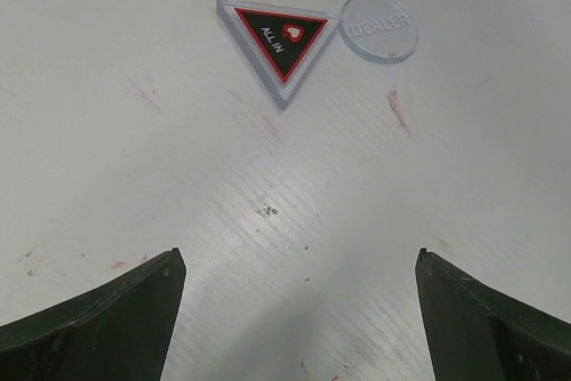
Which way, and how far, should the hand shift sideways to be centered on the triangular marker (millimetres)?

left by 12

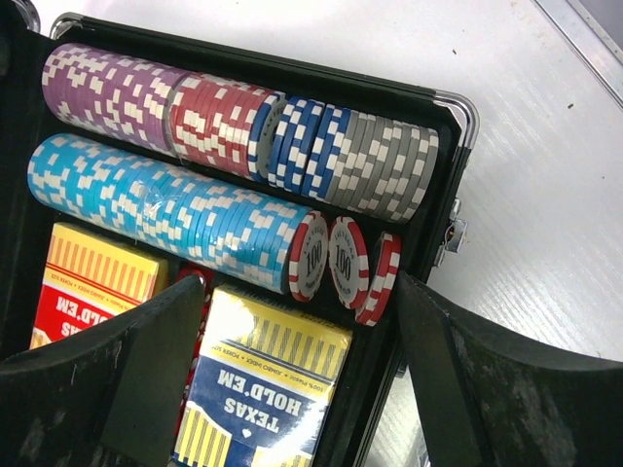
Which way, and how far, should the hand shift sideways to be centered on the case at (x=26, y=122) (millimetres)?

left by 134

